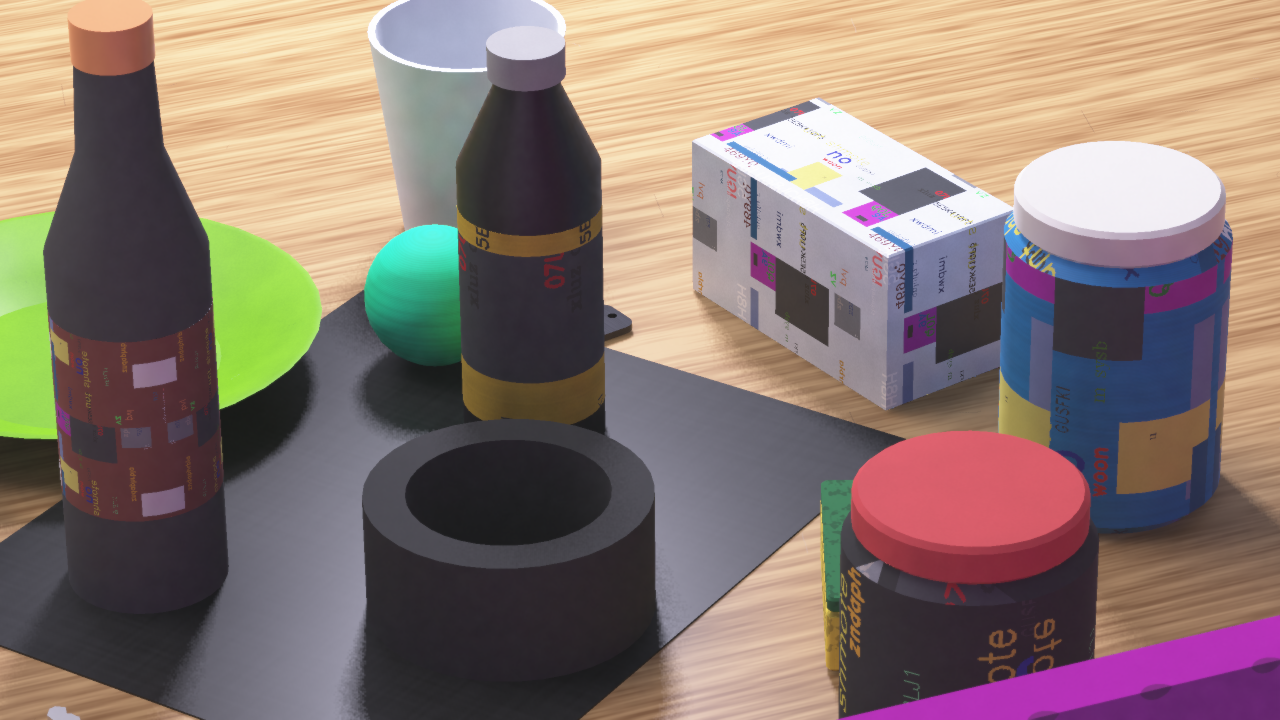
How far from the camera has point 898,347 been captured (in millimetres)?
1926

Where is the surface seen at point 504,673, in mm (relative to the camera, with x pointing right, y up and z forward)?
(-49, -113, 1765)

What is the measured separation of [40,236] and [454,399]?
0.21 metres

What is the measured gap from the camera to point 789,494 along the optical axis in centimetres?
188.0

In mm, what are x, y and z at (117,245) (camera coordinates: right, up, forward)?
(-186, 41, 1739)

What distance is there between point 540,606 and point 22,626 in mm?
199

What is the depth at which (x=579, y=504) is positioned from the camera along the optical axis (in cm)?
182.5

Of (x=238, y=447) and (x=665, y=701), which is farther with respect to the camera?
(x=238, y=447)

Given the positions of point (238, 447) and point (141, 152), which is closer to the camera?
point (141, 152)

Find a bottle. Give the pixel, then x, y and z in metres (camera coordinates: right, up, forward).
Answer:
(132,338), at (-0.182, 0.008, 1.753)

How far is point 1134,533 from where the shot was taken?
1.85 meters

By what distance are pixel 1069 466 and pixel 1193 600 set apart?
145 millimetres

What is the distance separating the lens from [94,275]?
1.74 m

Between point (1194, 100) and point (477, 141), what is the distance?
0.45 metres

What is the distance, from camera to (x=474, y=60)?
2075 millimetres

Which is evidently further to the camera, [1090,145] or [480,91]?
[480,91]

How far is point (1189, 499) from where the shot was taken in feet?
6.07

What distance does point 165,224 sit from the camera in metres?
1.75

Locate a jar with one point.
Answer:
[1119, 325]
